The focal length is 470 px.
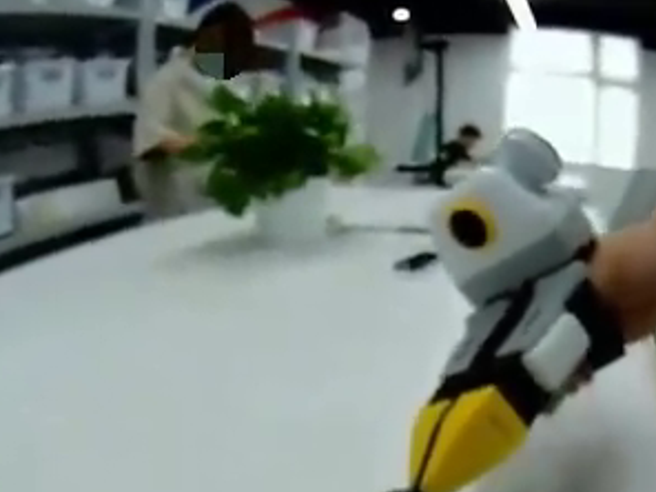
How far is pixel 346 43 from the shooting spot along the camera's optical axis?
4.339 m

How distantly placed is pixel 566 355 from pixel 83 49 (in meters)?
2.931

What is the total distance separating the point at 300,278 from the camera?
0.664 m

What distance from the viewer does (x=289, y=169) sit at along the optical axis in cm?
81.6

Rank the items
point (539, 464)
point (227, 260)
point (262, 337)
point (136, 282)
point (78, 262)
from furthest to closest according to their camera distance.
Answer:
point (78, 262) > point (227, 260) > point (136, 282) > point (262, 337) > point (539, 464)

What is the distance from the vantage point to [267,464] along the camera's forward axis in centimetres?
26.7

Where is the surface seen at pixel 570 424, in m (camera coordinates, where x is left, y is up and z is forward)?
(-0.174, -0.122, 0.286)

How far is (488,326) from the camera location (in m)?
0.239

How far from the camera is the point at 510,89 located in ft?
14.867

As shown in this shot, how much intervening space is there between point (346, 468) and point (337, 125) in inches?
26.77

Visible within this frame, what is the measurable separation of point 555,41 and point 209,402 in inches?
203.53

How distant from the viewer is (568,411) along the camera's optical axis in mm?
305

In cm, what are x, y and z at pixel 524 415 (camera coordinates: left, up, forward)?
(-7.9, -6.6, 16.8)

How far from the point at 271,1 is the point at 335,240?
140.96 inches

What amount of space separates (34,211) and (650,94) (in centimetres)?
516.7

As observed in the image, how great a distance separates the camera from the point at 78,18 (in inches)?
76.06

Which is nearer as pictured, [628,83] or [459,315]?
[459,315]

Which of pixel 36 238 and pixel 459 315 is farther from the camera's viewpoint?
pixel 36 238

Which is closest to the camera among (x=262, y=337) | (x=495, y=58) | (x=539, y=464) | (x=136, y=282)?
(x=539, y=464)

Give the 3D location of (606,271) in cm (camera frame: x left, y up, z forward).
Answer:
(-15.2, -0.7, 22.8)

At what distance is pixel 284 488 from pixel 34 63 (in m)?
2.254

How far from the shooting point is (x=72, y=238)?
237.2cm

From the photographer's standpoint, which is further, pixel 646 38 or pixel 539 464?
pixel 646 38
